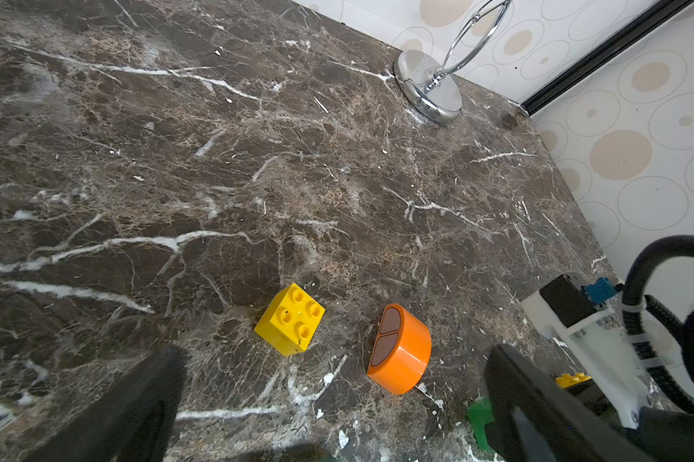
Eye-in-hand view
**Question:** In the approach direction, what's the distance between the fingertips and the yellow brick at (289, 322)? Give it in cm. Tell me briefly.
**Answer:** Around 8.5 cm to go.

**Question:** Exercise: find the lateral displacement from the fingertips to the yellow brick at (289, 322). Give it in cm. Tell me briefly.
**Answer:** From here, 2.9 cm left.

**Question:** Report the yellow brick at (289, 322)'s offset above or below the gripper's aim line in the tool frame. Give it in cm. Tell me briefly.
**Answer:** Shift 8.1 cm down.

